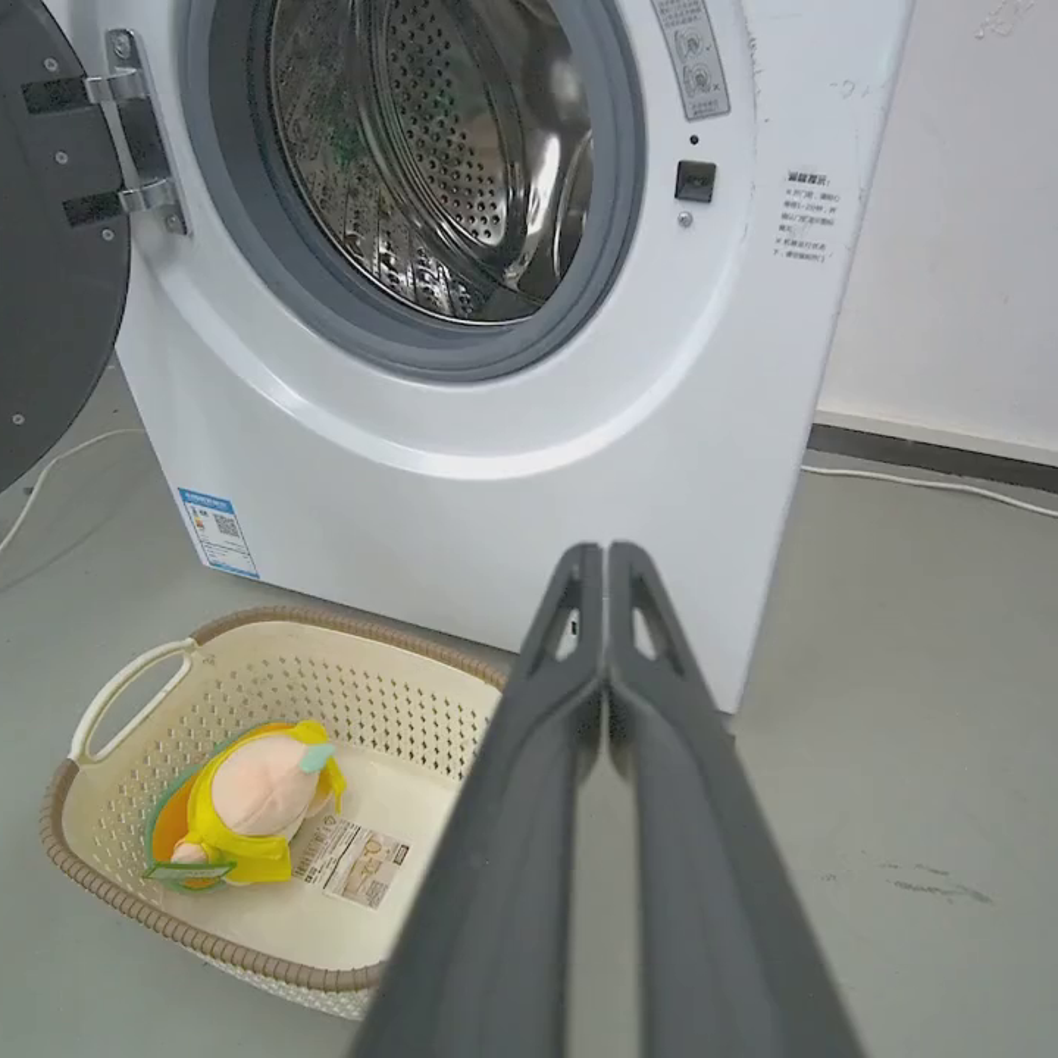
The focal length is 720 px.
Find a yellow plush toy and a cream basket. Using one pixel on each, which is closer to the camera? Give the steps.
Yellow plush toy: pixel (228, 820), depth ≈ 47.6 cm
Cream basket: pixel (397, 692), depth ≈ 60.7 cm
Depths: 47.6 < 60.7
Closer: yellow plush toy
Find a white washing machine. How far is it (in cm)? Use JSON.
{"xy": [444, 232], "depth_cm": 82.1}
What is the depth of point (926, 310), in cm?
92.5
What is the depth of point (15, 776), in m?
0.637
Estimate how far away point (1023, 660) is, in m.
0.771
